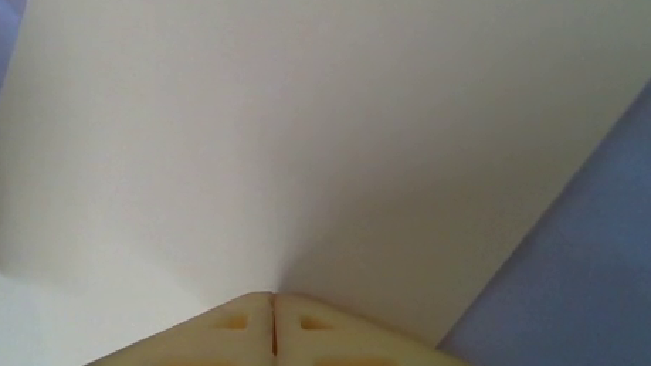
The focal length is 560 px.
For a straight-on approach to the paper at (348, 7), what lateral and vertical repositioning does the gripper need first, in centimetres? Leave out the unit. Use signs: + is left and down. (-1.1, -5.1)
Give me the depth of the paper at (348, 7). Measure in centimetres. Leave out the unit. 8.0
